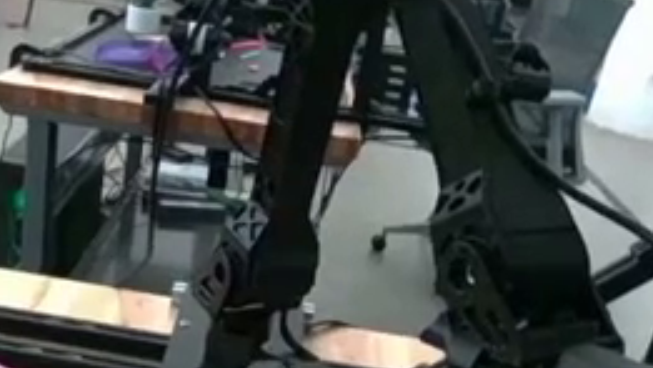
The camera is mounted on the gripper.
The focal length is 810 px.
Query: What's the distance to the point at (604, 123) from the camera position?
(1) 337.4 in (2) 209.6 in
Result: 2
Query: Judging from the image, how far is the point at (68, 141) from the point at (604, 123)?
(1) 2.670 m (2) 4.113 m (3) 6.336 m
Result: 2
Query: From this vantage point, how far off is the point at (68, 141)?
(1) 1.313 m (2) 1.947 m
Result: 2
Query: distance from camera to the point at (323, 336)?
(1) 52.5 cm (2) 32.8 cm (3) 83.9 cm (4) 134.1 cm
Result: 3
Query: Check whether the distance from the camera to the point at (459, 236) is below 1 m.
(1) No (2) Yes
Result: 2
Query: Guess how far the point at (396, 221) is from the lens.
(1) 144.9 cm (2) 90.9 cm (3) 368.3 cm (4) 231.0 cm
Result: 3
